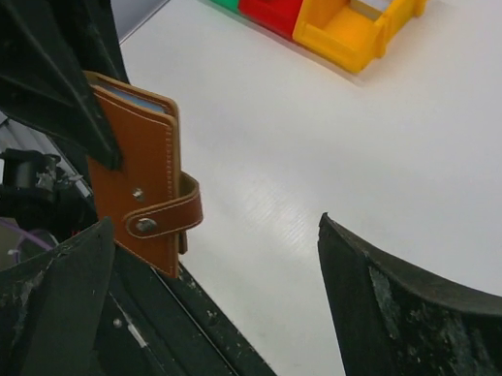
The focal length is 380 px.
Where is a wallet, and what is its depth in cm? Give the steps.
Pixel: (151, 201)
Endpoints: (132, 86), (156, 269)
Size in pixels = √((156 - 132)² + (269 - 86)²) = 185 px
Real size ≈ 10.5 cm
Depth = focal length · real size / size in pixels = 380 · 10.5 / 185 = 21.6 cm
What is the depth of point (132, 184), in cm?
20.4
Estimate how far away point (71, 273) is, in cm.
10.8
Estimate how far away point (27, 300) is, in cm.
8.5
